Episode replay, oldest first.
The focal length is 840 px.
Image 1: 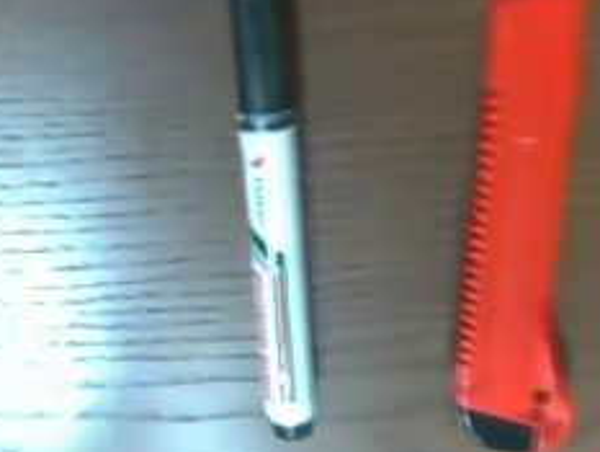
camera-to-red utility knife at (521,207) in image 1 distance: 23.3 cm
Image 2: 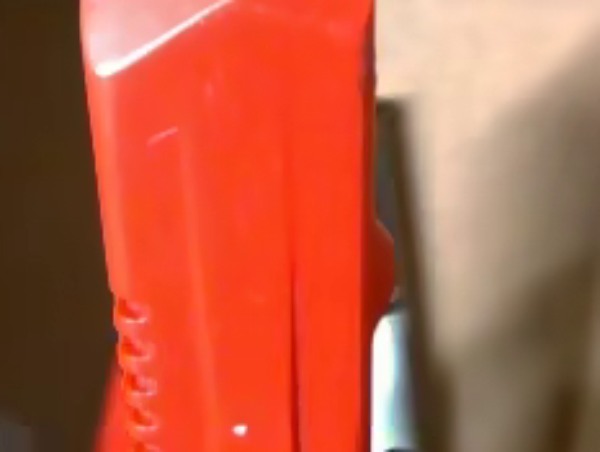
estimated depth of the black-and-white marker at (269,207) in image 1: 22.4 cm
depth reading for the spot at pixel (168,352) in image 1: 25.7 cm
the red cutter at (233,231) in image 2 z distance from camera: 7.9 cm
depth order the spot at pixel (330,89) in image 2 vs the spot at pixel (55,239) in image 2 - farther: The spot at pixel (55,239) in image 2
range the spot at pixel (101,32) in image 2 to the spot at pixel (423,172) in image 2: 9.7 cm
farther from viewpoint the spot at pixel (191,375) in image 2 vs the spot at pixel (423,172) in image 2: The spot at pixel (423,172) in image 2
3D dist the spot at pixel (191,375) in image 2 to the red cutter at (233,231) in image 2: 1.6 cm
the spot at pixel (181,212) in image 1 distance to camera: 23.8 cm
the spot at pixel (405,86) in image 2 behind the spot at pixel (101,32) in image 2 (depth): 8.4 cm
